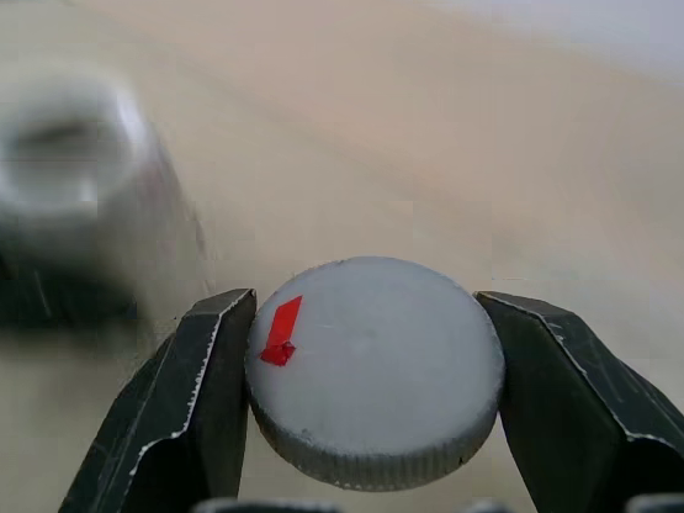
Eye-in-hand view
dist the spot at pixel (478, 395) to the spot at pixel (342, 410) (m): 0.022
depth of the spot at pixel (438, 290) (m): 0.095
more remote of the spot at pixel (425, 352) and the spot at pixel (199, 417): spot at pixel (425, 352)
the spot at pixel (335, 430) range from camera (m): 0.075
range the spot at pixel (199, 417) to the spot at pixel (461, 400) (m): 0.041
